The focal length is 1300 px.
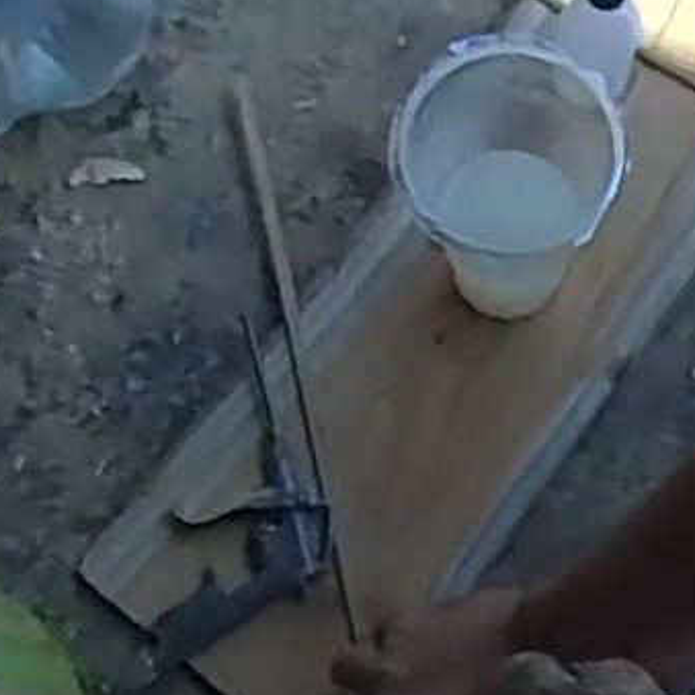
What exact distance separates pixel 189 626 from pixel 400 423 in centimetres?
14.8

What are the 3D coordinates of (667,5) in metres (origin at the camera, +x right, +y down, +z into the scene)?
(0.185, -0.198, 0.741)

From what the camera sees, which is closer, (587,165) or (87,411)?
(587,165)

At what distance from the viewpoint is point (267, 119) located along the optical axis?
0.739m

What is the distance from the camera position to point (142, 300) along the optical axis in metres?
0.723

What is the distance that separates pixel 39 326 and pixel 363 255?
18.1 centimetres

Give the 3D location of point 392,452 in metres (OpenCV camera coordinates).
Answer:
(0.024, 0.054, 0.677)

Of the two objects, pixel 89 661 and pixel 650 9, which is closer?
pixel 89 661

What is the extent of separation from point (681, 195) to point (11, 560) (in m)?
0.404

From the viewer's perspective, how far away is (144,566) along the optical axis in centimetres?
67.2

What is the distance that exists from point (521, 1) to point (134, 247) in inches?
10.16

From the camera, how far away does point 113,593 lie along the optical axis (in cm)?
67.3

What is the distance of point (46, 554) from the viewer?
690 mm

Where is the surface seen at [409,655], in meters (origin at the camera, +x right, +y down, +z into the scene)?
(0.027, 0.133, 0.564)

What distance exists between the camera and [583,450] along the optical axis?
26.50 inches

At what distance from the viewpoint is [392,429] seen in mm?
680

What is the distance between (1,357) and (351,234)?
0.661 ft

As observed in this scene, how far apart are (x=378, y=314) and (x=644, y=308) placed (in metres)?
0.143

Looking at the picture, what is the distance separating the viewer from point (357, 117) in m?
0.733

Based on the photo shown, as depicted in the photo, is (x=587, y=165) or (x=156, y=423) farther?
(x=156, y=423)

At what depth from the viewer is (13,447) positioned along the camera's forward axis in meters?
0.711
